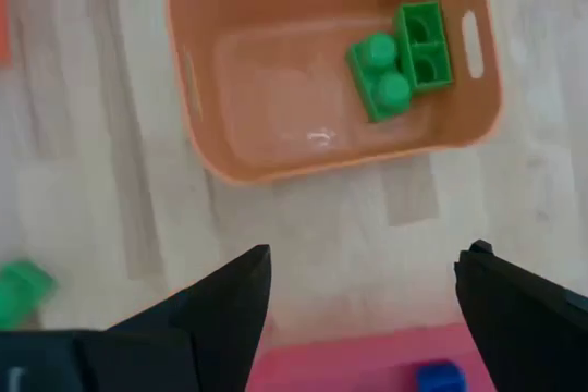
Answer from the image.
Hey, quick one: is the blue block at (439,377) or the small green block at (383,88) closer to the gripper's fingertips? the small green block
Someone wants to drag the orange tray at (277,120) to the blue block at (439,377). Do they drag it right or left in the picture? right
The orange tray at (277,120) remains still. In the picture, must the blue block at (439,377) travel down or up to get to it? up
